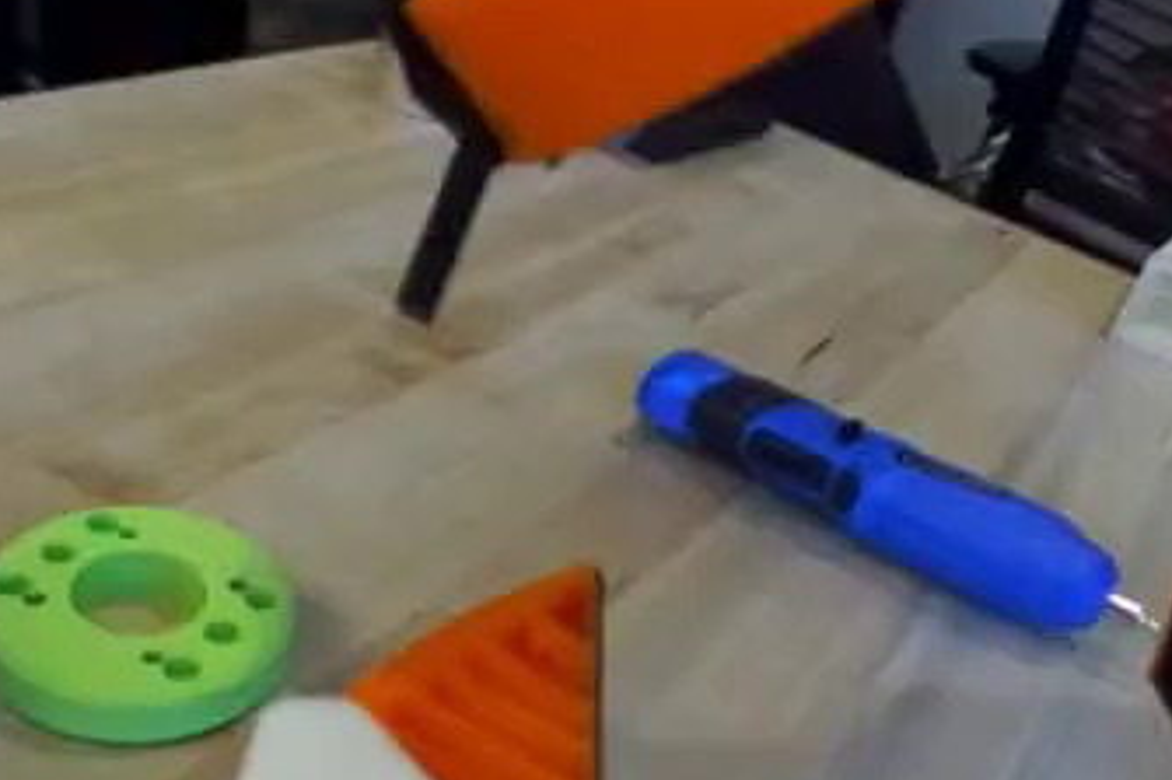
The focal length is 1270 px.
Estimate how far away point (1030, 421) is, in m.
0.66
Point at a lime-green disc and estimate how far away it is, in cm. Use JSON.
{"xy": [131, 599], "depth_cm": 39.1}
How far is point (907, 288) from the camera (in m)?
0.77
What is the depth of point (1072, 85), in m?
1.83
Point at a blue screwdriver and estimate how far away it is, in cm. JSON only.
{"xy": [932, 519], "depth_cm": 49.1}
